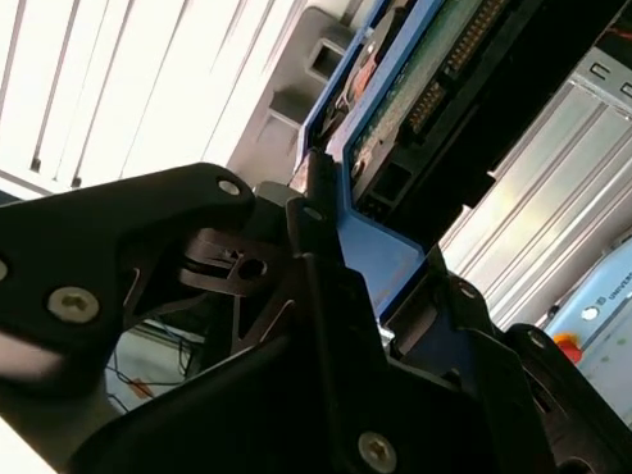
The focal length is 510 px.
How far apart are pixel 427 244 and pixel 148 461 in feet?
0.321

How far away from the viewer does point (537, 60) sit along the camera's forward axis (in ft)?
0.378

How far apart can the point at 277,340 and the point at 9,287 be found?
40 mm

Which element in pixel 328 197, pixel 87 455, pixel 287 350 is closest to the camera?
pixel 87 455

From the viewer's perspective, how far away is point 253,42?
429 mm

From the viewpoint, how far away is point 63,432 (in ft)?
0.213

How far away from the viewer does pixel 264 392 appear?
0.074m

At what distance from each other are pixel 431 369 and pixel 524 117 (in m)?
0.064

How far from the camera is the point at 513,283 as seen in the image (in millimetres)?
549

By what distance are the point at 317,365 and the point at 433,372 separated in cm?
4.2

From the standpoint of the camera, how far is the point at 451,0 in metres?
0.132

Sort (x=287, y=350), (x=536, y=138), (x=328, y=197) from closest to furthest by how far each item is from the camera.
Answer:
(x=287, y=350) < (x=328, y=197) < (x=536, y=138)

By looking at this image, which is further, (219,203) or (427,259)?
(427,259)

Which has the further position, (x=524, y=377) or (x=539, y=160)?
(x=539, y=160)

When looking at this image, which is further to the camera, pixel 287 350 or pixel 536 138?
pixel 536 138

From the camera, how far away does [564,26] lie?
111 mm

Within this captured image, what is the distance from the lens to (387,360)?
0.089m

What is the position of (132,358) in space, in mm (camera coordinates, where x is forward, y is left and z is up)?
(1548, 558, -370)

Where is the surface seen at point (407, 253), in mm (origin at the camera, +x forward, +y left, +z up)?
(134, -24, -4)

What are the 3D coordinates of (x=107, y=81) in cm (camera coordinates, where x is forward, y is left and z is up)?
(44.9, 18.3, 13.7)

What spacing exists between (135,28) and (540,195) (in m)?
0.399

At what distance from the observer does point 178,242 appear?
0.338 feet

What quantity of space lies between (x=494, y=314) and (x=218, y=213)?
528 mm
